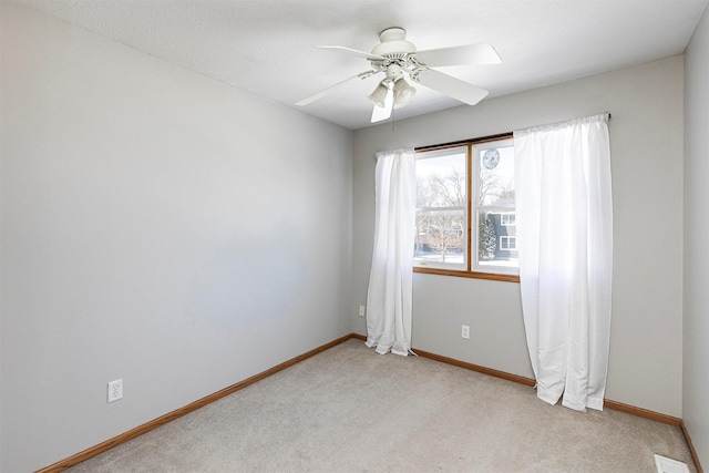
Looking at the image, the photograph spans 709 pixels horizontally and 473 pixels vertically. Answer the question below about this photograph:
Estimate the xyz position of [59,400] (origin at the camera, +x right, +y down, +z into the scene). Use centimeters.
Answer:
(-162, 90, 192)

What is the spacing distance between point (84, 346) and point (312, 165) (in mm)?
2353

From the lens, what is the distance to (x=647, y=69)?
7.86 feet

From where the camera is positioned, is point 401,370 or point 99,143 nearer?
point 99,143

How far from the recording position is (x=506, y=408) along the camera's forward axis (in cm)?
256

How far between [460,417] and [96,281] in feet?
8.16

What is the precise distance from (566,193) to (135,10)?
2.99 m

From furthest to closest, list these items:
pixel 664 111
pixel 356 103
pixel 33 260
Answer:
1. pixel 356 103
2. pixel 664 111
3. pixel 33 260

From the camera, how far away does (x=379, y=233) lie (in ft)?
12.3

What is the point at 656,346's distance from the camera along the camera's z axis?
2.38 m

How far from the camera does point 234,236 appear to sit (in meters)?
2.83

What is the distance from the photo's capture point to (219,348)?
2748 mm

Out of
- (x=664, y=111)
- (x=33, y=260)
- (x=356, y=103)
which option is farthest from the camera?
(x=356, y=103)

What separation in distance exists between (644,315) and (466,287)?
1.28 metres

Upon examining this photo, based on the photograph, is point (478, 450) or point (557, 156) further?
point (557, 156)

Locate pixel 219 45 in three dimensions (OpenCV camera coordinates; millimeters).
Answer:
(-836, -1183, 2180)

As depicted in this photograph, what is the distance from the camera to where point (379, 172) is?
378 centimetres

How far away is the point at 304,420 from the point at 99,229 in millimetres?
1770

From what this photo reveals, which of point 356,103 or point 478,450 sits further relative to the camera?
point 356,103

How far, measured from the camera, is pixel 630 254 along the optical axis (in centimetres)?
246

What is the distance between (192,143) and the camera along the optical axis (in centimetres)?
254

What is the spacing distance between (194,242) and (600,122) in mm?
3057

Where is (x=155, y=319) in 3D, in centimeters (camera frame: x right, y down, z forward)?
(-133, 55, 234)
